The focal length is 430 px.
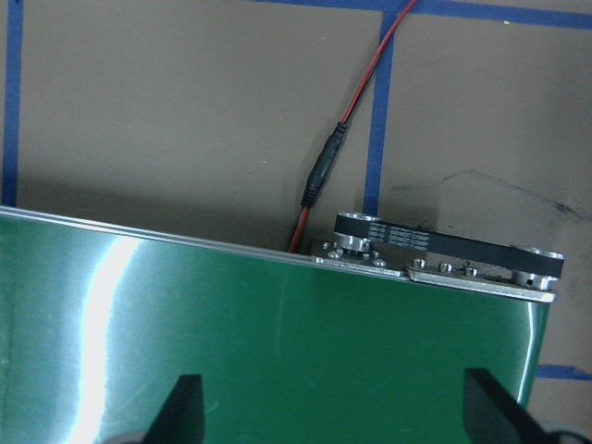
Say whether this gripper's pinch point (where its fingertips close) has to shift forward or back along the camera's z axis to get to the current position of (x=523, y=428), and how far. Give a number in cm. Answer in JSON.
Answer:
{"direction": "back", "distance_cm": 5.0}

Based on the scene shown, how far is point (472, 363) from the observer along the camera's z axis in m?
0.228

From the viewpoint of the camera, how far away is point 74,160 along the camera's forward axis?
0.282 m

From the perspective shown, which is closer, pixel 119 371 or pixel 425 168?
pixel 119 371

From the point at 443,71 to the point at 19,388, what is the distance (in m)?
0.315

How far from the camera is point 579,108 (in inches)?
11.14

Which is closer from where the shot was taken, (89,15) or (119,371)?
(119,371)

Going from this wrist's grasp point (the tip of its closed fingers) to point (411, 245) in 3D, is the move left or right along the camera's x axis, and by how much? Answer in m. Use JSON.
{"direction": "right", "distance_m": 0.050}

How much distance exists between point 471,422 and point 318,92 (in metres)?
0.210

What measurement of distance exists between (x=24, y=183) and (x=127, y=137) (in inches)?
2.97

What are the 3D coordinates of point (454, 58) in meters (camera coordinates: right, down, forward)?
(0.100, -0.105, 0.279)

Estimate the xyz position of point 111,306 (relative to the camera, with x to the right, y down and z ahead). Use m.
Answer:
(-0.100, 0.046, 0.226)

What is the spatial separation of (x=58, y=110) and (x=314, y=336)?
0.220 metres

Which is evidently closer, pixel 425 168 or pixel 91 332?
pixel 91 332

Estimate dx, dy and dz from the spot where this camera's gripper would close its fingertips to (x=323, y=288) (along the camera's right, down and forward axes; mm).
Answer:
(1, -24, 64)

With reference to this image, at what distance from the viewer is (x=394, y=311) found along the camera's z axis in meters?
0.224

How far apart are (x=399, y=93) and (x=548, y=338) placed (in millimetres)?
199

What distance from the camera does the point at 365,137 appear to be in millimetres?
283

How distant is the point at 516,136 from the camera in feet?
0.932

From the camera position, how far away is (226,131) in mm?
282

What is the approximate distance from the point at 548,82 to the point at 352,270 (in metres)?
0.189

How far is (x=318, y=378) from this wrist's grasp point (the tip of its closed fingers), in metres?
0.074

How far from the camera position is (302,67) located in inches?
10.98

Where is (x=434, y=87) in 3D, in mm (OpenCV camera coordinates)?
(87, -87, 281)

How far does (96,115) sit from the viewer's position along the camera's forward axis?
0.280 meters
